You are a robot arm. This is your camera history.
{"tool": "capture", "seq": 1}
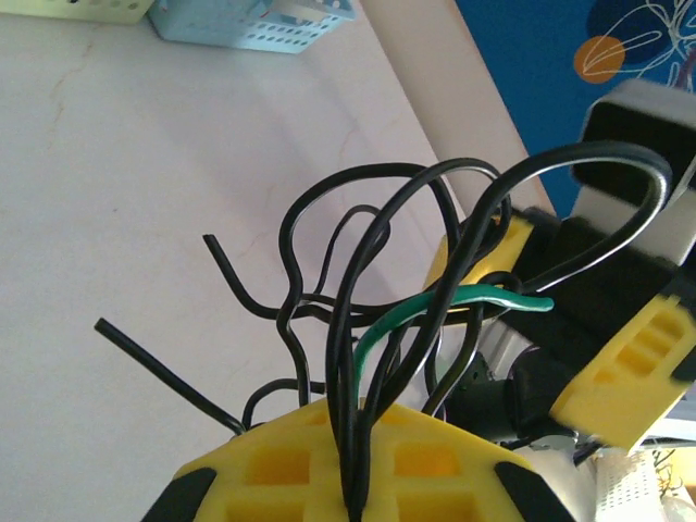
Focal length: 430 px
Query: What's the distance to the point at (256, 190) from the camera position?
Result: 36.9 cm
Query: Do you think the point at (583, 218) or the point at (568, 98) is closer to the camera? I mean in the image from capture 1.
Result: The point at (583, 218)
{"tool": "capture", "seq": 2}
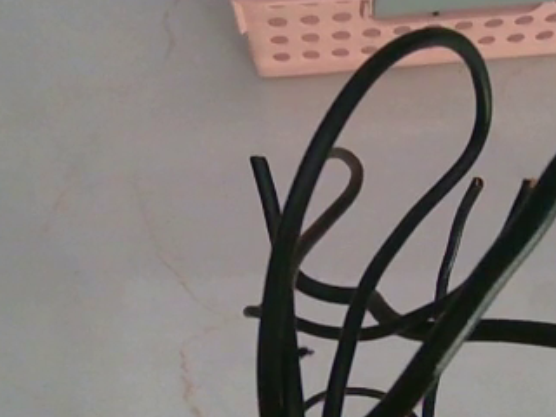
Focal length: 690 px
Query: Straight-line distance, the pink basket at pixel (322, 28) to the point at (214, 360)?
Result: 16.1 cm
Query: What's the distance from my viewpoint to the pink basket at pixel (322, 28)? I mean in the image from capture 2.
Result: 31.6 cm
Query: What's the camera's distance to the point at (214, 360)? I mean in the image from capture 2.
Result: 31.5 cm
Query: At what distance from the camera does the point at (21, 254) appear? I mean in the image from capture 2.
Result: 34.1 cm
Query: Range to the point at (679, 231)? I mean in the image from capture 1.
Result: 17.3 cm
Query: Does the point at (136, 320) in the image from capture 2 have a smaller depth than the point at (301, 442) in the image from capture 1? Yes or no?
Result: No
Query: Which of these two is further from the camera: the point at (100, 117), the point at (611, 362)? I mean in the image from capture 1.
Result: The point at (100, 117)
